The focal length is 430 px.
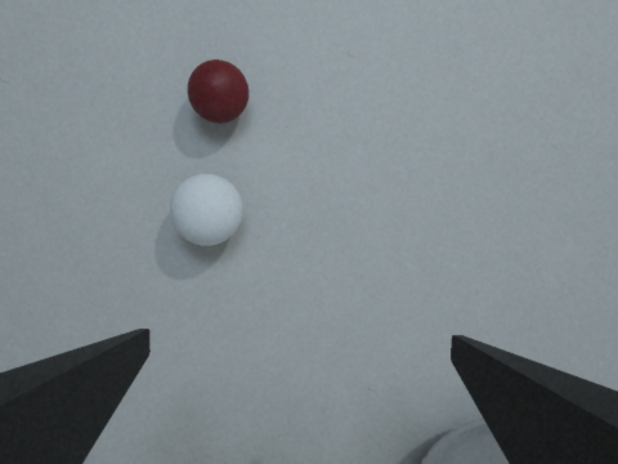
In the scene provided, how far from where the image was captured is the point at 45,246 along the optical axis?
10.19 inches

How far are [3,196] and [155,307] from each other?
11.2cm

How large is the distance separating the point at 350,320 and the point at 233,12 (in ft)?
0.641

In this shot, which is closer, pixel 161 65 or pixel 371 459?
pixel 161 65

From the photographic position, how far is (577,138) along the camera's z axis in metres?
0.263

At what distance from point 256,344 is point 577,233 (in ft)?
0.682

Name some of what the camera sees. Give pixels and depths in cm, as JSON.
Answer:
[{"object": "ball", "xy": [206, 209], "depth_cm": 22.0}]

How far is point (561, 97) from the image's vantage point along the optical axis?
26.0 centimetres

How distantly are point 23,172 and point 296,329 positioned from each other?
18.9cm

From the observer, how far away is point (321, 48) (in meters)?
0.253

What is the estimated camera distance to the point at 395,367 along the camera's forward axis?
0.272m

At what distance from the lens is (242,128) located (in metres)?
0.256

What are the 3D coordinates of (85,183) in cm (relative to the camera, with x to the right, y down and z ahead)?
(-13.4, -2.9, 25.6)

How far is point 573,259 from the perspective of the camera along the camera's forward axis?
26.9cm

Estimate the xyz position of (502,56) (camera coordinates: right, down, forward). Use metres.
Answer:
(0.114, -0.103, 0.257)

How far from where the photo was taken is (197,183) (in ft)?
0.737
